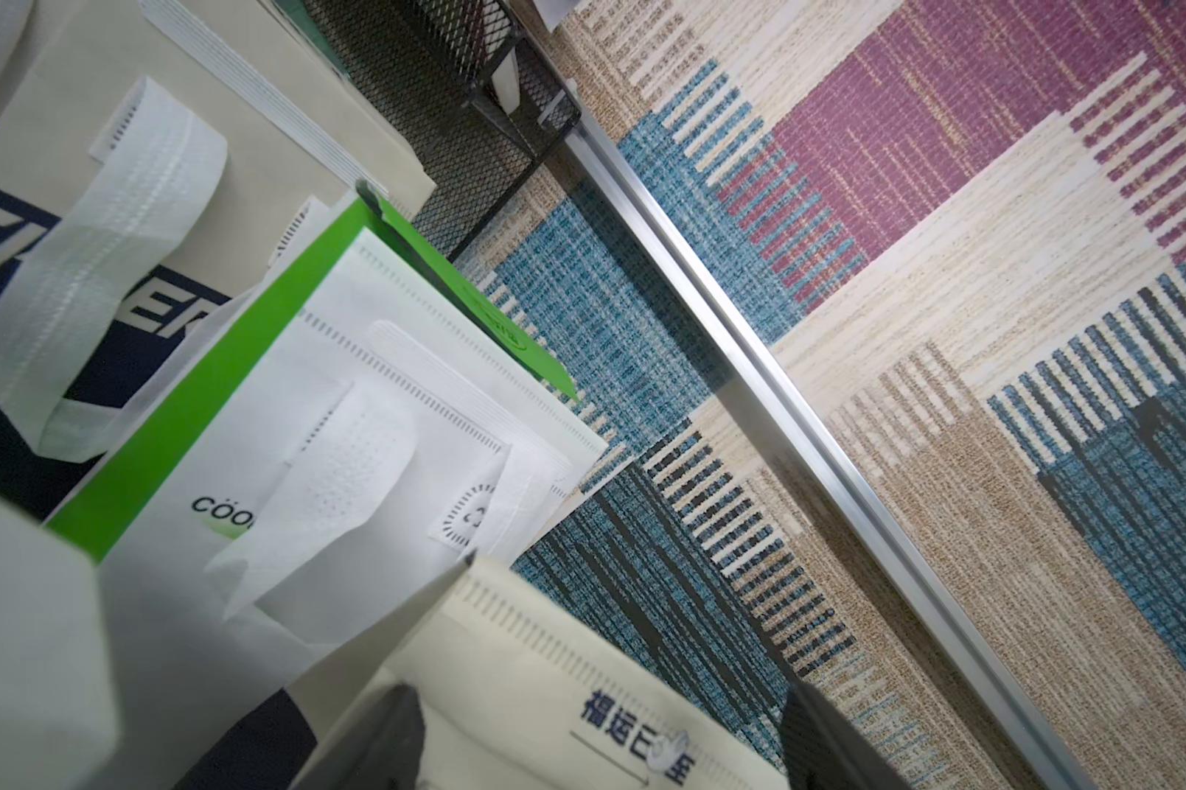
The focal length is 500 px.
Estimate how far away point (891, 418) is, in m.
0.424
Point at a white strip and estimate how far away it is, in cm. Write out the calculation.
Position in the image: (135, 213)
Opposite edges: (18, 430), (170, 96)
Apparent size = √((170 - 18)² + (430 - 96)²) = 367 px
True size ≈ 11.5 cm
Distance = focal length · true size / apparent size = 500 · 11.5 / 367 = 15.7 cm
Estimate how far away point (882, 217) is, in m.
0.405
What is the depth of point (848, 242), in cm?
41.3
